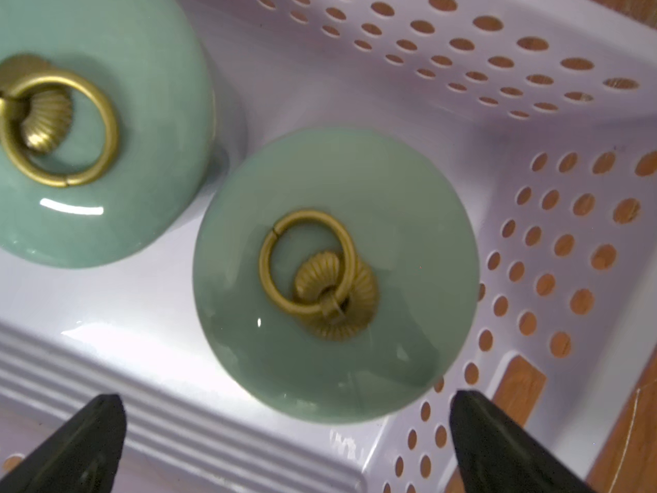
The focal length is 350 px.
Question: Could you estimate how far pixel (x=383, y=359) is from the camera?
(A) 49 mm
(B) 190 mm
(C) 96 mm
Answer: C

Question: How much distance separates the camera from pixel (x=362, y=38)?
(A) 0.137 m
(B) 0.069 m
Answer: A

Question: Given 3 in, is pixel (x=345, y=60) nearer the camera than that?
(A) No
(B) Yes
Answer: A

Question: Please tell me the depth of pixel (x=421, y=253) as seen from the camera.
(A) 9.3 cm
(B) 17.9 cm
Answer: A

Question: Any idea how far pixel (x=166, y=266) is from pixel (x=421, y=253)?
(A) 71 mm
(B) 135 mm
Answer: B

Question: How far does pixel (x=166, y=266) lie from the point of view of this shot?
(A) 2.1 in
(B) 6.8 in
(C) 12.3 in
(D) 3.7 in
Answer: B

